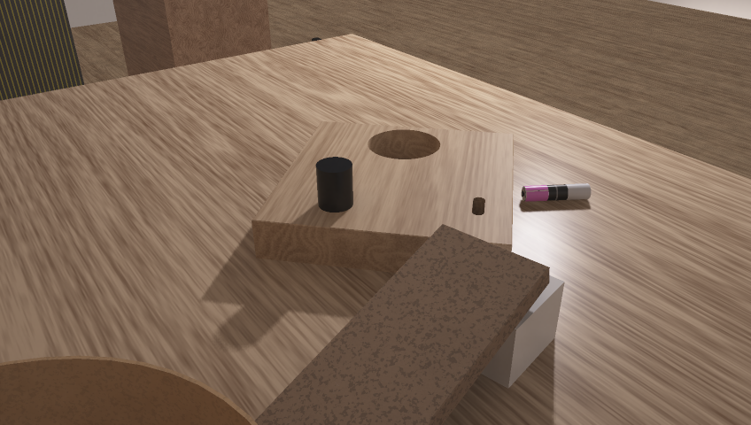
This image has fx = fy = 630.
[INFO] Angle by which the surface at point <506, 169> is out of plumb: 90°
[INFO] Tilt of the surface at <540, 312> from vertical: 1°
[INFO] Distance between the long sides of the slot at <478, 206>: 0.3 inches
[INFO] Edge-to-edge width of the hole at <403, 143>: 2.0 inches
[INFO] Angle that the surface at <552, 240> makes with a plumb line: 90°
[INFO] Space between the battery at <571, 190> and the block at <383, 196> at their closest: 0.3 inches
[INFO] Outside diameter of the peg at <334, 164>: 0.8 inches
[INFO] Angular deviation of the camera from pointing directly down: 60°
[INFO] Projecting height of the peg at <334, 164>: 1.0 inches
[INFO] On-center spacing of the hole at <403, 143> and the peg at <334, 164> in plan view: 3.8 inches
